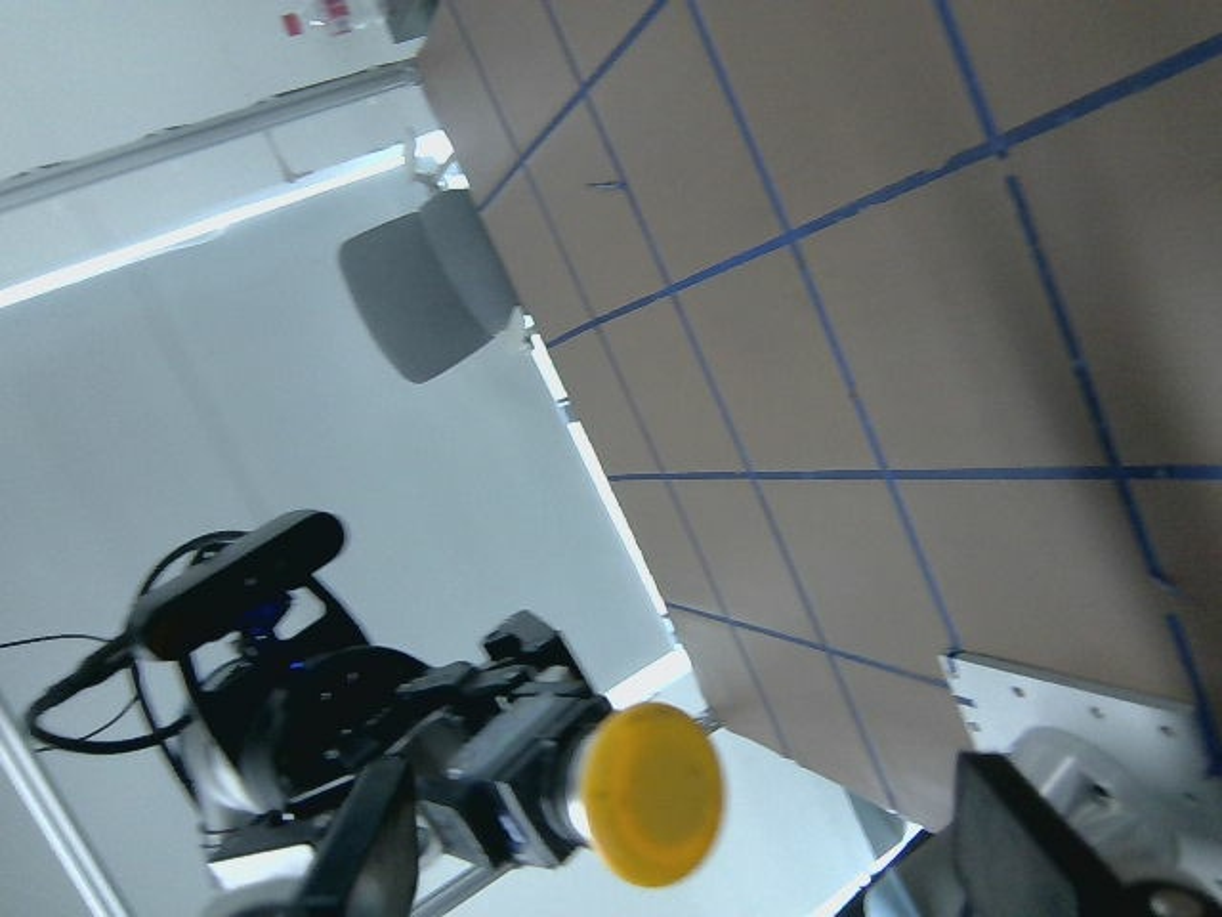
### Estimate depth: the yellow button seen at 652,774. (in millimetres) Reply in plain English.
265 mm from the camera.

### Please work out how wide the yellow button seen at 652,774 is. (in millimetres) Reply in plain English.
Probably around 43 mm.

